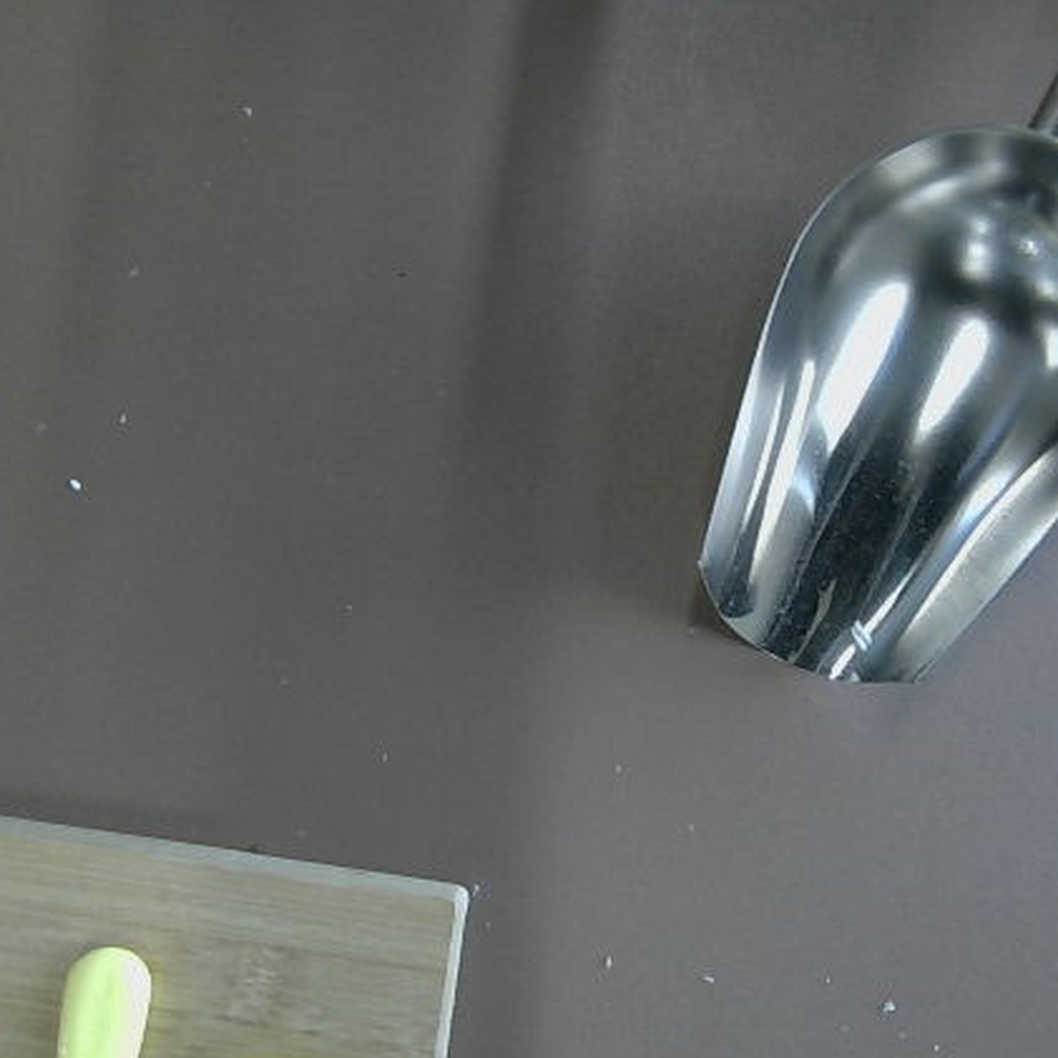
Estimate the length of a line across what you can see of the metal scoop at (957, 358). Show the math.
True size ≈ 15.5 cm
Edges: (851, 678), (1043, 101)
Size in the image = sqrt((1043 - 851)^2 + (678 - 101)^2) = 608 px
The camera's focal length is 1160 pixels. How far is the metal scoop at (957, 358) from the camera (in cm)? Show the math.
Distance = focal length * true size / size in the image = 1160 * 15.5 / 608 = 29.6 cm
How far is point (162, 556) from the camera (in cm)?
33.6
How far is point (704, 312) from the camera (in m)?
0.334
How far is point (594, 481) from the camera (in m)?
0.334
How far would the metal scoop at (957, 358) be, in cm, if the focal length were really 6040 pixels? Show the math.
Distance = focal length * true size / size in the image = 6040 * 15.5 / 608 = 154.0 cm
